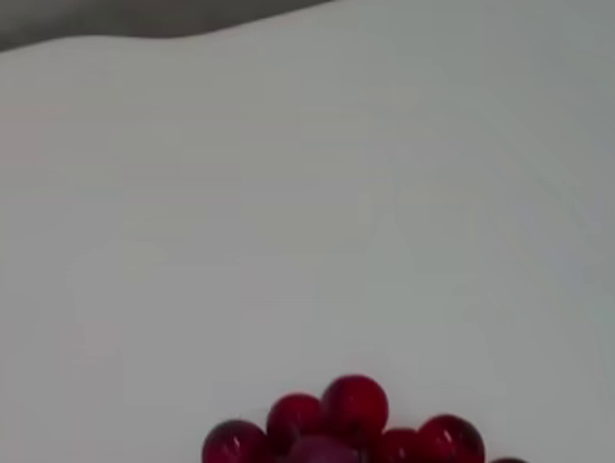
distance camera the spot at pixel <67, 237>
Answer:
The camera is separated from the spot at pixel <67, 237> by 41.8 cm.
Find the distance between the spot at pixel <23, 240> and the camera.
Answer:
The spot at pixel <23, 240> has a depth from the camera of 41.9 cm.
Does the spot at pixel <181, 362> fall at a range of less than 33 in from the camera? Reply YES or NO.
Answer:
YES
